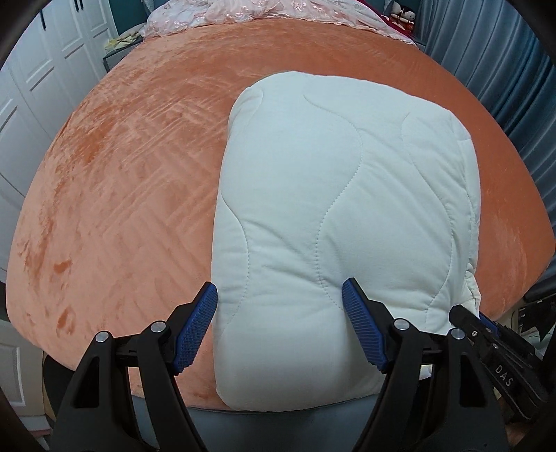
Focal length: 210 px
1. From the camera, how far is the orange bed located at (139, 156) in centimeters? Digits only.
28.9
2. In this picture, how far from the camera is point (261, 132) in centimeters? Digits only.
14.8
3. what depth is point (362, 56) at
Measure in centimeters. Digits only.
50.0
